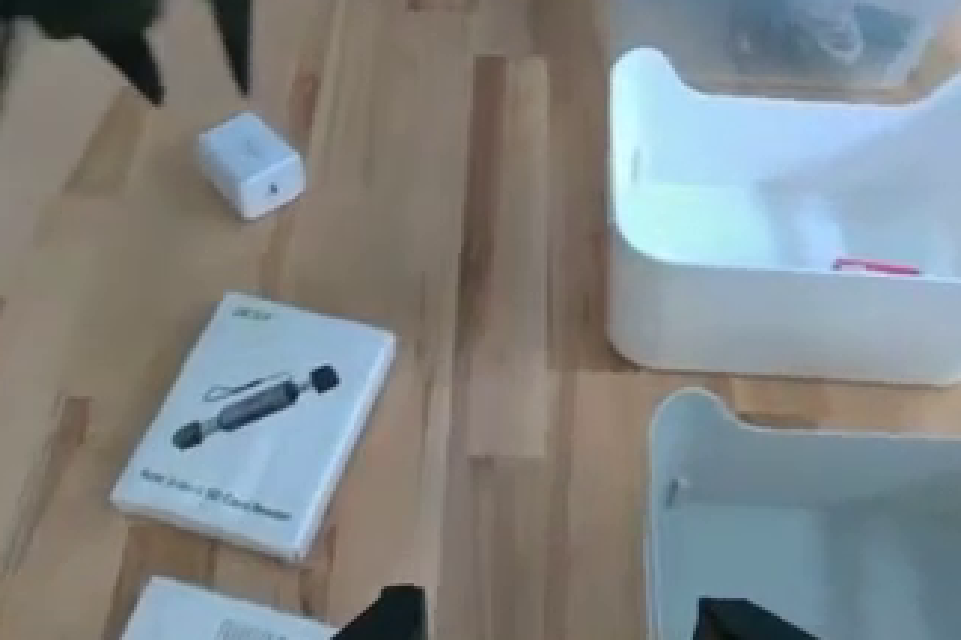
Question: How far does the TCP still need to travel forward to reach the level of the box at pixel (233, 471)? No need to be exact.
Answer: 28 cm

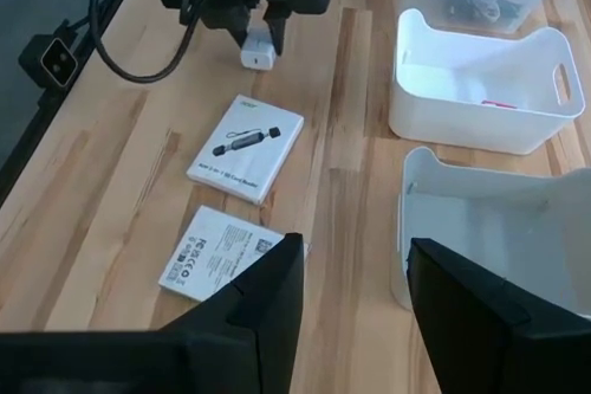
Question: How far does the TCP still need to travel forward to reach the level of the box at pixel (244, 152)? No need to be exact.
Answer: 30 cm

